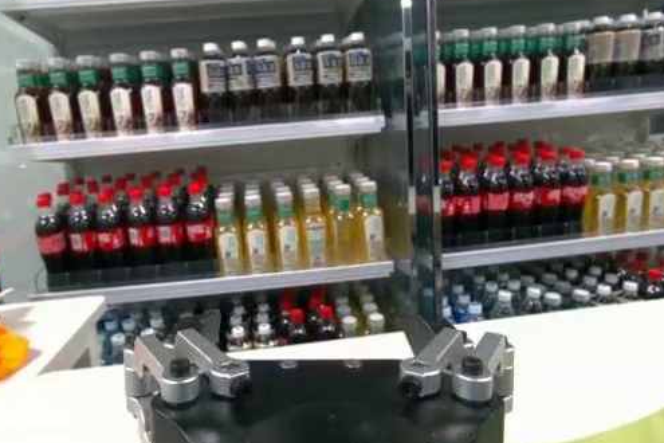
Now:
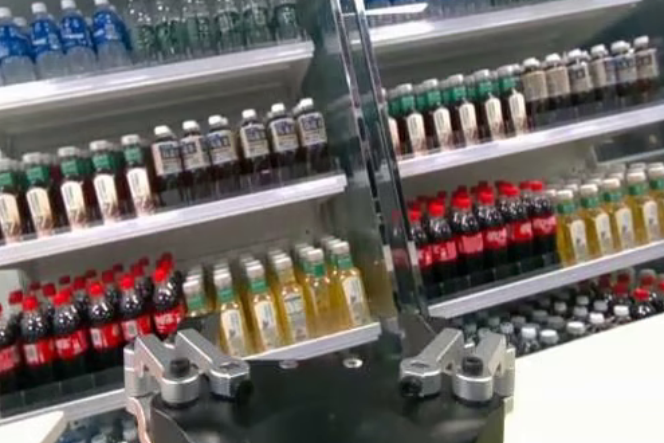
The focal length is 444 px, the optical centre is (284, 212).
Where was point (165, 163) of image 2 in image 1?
[211, 81]
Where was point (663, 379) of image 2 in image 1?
[635, 353]
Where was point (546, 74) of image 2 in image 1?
[616, 36]
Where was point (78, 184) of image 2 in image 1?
[126, 91]
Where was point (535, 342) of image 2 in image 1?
[538, 303]
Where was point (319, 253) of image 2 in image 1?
[347, 188]
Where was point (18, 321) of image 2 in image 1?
[65, 211]
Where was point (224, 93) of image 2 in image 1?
[276, 12]
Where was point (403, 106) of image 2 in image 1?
[455, 53]
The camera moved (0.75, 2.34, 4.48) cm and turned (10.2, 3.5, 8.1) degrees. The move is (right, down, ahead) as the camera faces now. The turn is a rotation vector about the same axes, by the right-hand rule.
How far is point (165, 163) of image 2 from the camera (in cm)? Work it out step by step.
Same point in image 1: (211, 81)
Lens distortion: small
Without the rotation = (211, 81) rotated by (-10.2, -3.5, -8.1) degrees = (174, 175)
Parallax in y = 175 - 163 = 12 px
Pixels from centre = 175 - 212 = -37 px
Depth = (focal length × move down - pixels from centre × move ahead) / parallax = (444 × 2.34 - (-37) × 4.48) / 12 = (1038.96 - (-165.76)) / 12 = 1204.72 / 12 = 100.4 cm
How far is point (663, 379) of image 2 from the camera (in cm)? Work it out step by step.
Same point in image 1: (635, 353)
Lens distortion: small
Without the rotation = (635, 353) rotated by (-10.2, -3.5, -8.1) degrees = (635, 385)
Parallax in x = 635 - 663 = -28 px
Pixels from centre = 635 - 284 = 351 px
Depth = (focal length × move right - pixels from centre × move ahead) / parallax = (444 × 0.75 - 351 × 4.48) / (-28) = (333 - 1572.48) / (-28) = -1239.48 / (-28) = 44.3 cm
